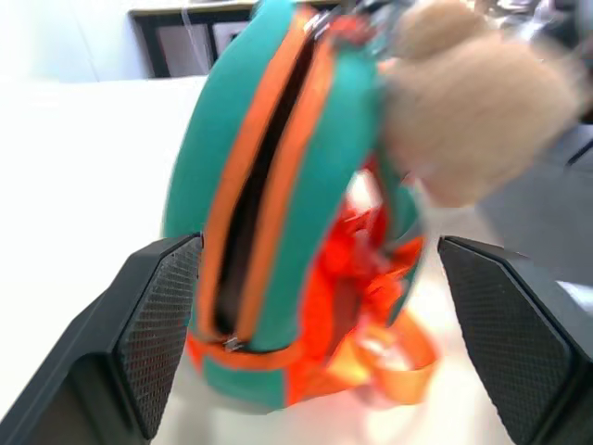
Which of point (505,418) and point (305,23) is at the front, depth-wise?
Point (505,418) is the nearer one.
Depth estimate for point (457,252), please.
It's 0.10 meters away.
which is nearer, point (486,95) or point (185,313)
Point (185,313), by the look of it.
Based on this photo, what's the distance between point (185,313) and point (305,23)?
My estimate is 0.11 meters.
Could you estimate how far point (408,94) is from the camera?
Close to 0.13 meters.
